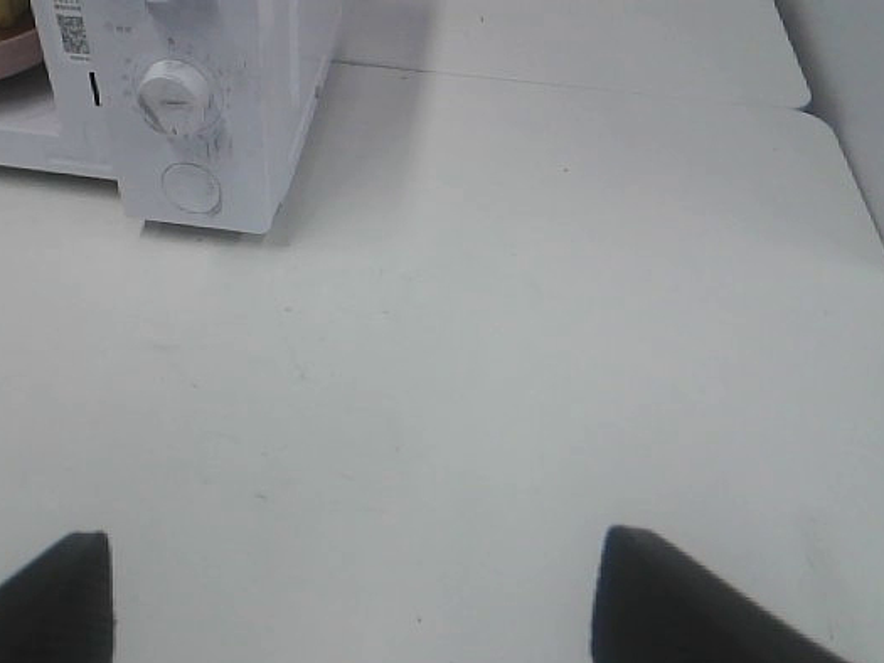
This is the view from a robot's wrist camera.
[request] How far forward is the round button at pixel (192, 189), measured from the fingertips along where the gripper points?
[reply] It's 408 mm.
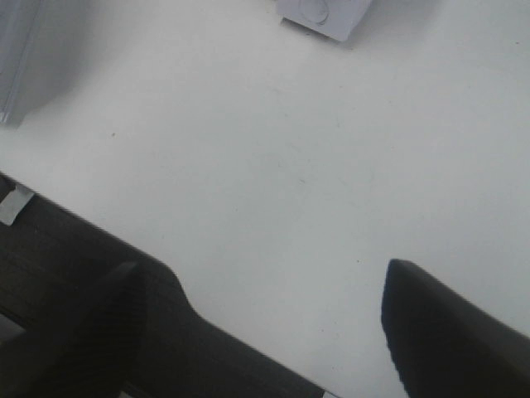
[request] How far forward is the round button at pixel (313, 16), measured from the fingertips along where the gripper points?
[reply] It's 412 mm.
